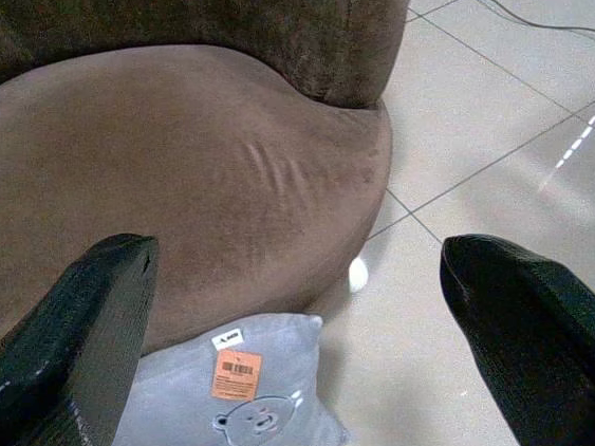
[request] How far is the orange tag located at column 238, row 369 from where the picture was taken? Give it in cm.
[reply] 41.9 centimetres
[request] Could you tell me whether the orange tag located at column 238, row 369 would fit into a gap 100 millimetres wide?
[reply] yes
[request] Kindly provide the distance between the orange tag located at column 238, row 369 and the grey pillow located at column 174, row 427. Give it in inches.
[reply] 3.3 inches
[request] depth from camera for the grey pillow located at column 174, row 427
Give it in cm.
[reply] 42.1 centimetres
